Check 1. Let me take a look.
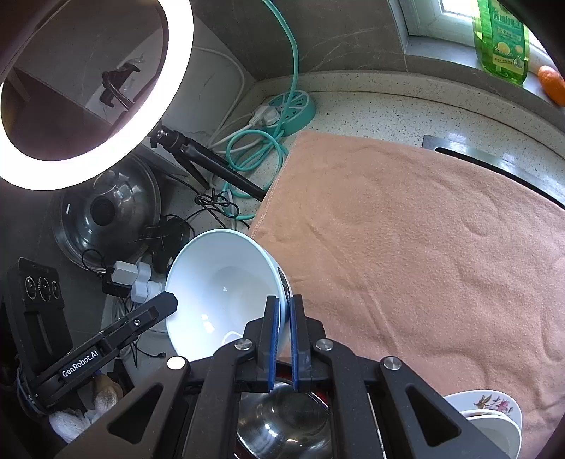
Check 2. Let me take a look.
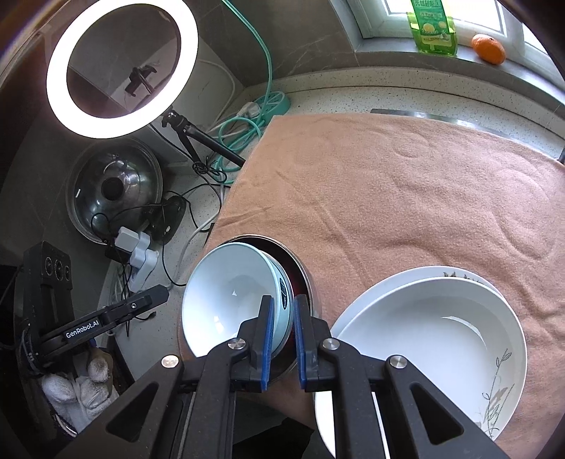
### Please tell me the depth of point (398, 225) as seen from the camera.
Approximately 21cm.

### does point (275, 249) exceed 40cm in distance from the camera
No.

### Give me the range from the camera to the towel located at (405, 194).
Approximately 21cm.

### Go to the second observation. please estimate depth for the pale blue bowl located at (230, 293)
Approximately 17cm.

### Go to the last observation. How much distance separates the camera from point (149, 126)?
Approximately 37cm.

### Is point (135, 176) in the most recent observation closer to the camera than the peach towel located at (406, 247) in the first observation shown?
No.

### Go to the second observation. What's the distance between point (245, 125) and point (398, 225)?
Approximately 45cm.

